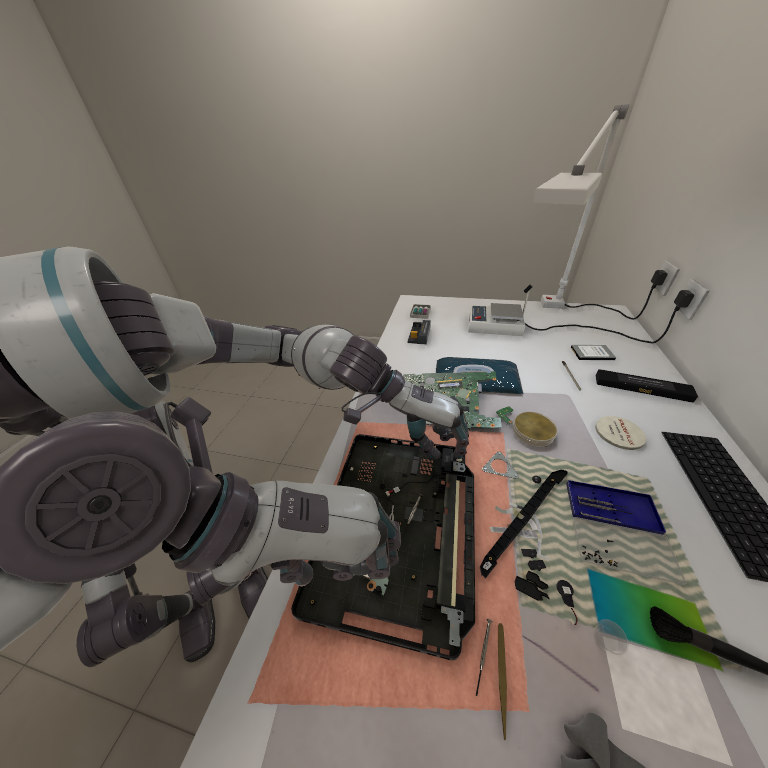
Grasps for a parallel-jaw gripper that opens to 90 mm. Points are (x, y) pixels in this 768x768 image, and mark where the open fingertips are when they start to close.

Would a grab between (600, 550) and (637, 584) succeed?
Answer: No

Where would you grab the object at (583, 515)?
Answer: [[615, 549], [620, 585]]

